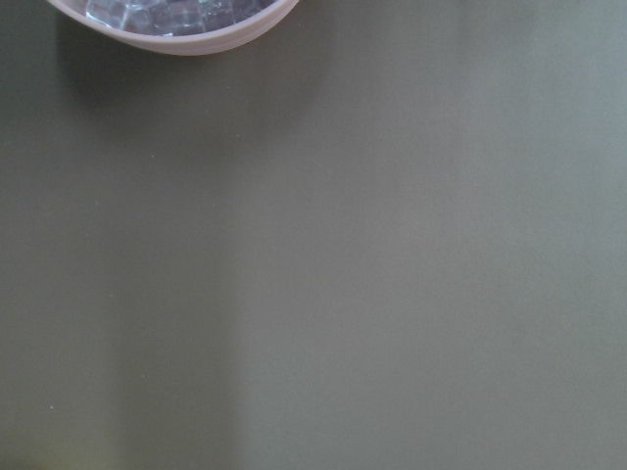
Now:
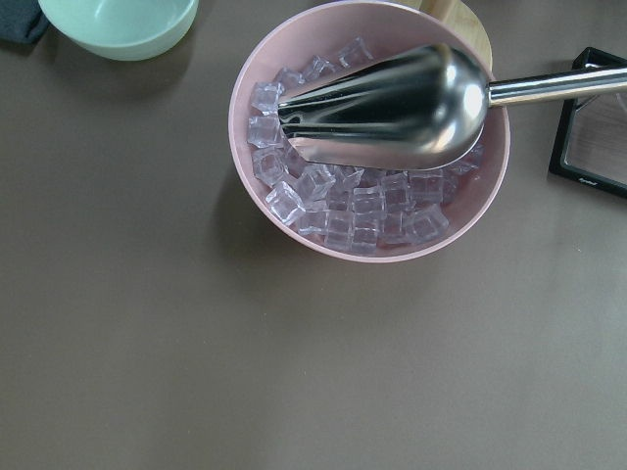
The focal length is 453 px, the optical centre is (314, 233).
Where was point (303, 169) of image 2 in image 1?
out of view
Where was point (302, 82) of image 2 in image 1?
out of view
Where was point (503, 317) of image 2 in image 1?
[415, 86]
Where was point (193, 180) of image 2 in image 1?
[20, 27]
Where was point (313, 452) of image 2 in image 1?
[245, 279]
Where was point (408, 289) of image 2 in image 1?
[302, 83]
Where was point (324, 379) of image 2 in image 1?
[236, 205]
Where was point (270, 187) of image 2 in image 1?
out of view
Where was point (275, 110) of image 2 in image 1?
out of view
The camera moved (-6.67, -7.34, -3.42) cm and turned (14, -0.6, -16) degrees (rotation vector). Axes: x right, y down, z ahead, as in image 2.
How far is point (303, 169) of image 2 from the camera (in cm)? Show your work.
Same point in image 1: out of view, so can't triangulate
Depth ≈ 34.2 cm
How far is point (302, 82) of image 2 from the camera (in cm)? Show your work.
Same point in image 1: out of view, so can't triangulate
Depth ≈ 35.4 cm
